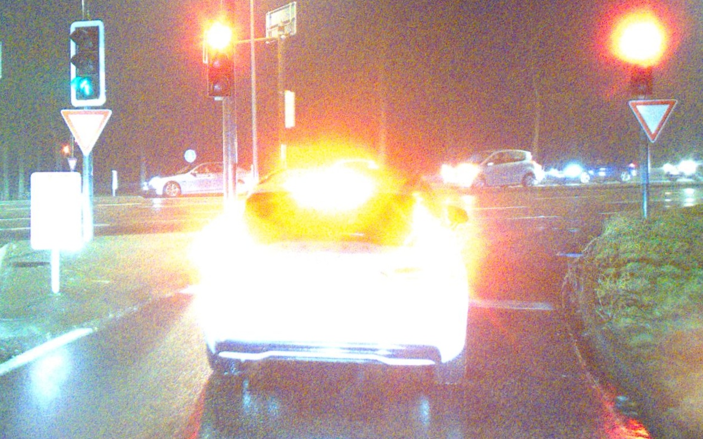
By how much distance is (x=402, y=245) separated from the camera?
599 centimetres

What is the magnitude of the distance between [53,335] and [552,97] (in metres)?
52.6

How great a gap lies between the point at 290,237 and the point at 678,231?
11996 millimetres

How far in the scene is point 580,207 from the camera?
2658cm

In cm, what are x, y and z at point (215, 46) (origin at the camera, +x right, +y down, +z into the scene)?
(-529, -646, 3707)

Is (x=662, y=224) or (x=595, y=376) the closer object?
(x=595, y=376)

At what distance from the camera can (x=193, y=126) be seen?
50.5 meters

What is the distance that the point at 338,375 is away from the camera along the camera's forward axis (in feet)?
19.3

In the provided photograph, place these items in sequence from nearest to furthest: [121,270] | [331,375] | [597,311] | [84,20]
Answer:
[331,375] < [597,311] < [121,270] < [84,20]

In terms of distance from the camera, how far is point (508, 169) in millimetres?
39265

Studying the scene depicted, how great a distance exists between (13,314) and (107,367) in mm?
2126

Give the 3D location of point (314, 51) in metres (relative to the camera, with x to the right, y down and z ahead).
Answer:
(-2.47, -10.74, 63.90)

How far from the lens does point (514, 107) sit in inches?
2308

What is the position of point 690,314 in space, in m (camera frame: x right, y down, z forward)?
(2.90, 0.77, 8.43)

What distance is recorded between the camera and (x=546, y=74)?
58.6 meters

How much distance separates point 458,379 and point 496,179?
109ft

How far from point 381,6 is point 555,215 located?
29496 mm

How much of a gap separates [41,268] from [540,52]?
48995mm

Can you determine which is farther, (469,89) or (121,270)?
(469,89)

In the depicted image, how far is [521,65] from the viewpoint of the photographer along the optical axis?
57653 millimetres

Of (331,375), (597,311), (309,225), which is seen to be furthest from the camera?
(597,311)

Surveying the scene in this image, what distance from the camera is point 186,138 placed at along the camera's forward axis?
5065 cm

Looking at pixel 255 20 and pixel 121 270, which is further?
pixel 255 20
